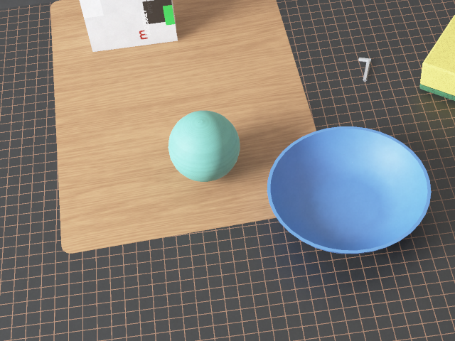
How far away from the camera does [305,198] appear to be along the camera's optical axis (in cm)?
83.6

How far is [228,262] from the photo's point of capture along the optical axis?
31.56 inches

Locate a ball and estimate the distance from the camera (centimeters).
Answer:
(204, 145), 81.3 centimeters

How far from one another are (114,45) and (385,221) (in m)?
0.376

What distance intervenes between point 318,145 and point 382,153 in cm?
6.0

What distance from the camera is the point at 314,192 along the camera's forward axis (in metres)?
0.840

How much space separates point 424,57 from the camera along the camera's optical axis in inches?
37.50

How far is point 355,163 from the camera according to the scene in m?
0.852

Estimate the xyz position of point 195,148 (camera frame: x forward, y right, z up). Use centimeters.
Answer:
(81.4, -2.9, 2.0)

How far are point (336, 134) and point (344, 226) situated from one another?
0.094m

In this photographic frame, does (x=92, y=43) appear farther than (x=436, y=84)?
Yes

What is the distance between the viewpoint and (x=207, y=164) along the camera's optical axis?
0.819 metres

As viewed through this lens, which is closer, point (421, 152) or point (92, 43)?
point (421, 152)

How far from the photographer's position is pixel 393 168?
0.836 meters

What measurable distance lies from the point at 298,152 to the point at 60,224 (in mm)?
237

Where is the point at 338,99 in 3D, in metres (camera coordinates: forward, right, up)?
(0.922, 0.115, 0.074)

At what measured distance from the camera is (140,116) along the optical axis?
0.928 m

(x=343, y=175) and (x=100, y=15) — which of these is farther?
(x=100, y=15)
